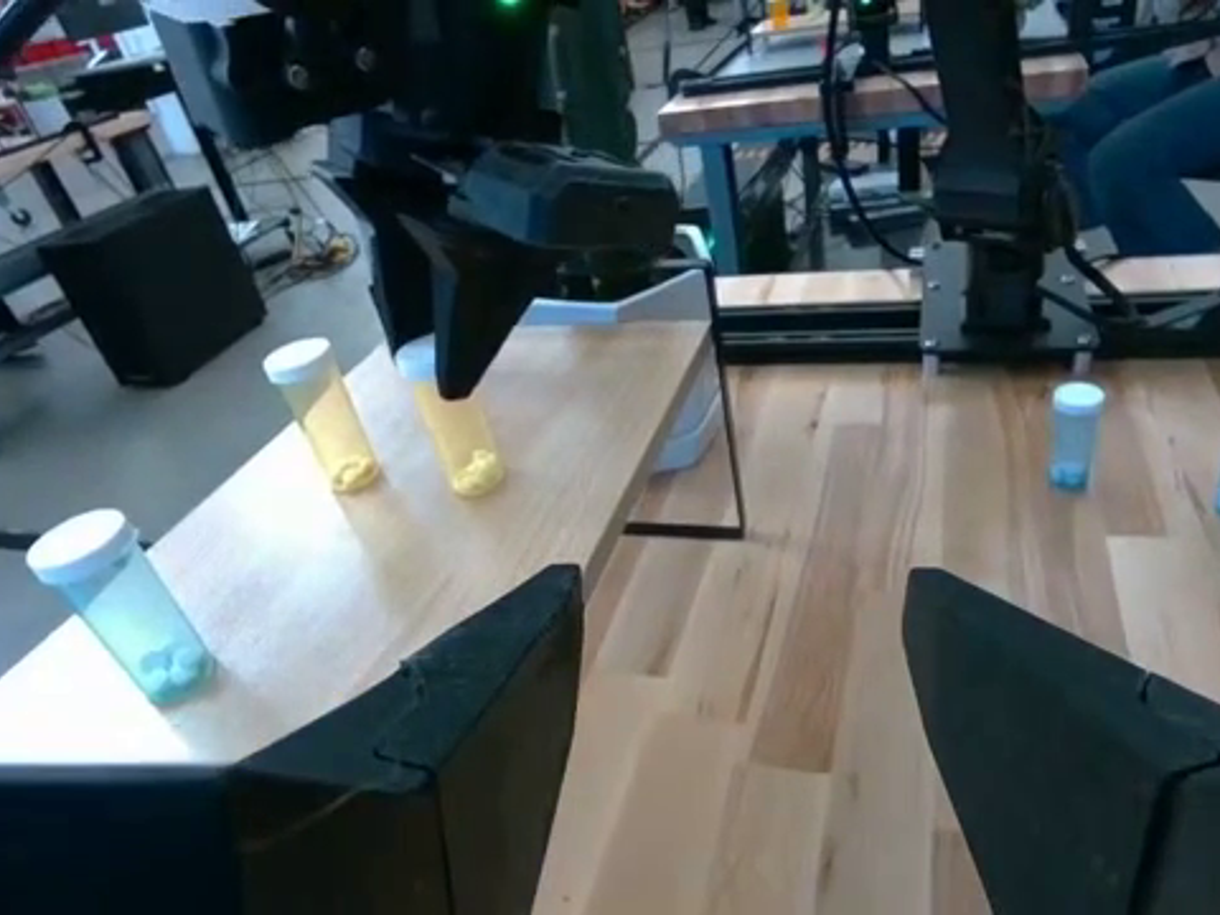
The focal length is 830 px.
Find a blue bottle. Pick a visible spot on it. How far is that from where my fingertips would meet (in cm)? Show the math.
Where the fingertips would meet: at (760, 608), depth ≈ 11.0 cm
Blue bottle: at (118, 601), depth ≈ 24.2 cm
Ahead = object depth − fingertip depth = 24.2 − 11.0 = 13.2 cm
Right of the fingertips ≈ -17.8 cm
Down from the fingertips ≈ 2.2 cm
Distance = √(ahead² + right² + down²) = √(13.2² + (-17.8)² + 2.2²) = 22.3 cm
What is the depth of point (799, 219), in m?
2.721
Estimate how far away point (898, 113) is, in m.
1.499
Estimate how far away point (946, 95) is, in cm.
54.7
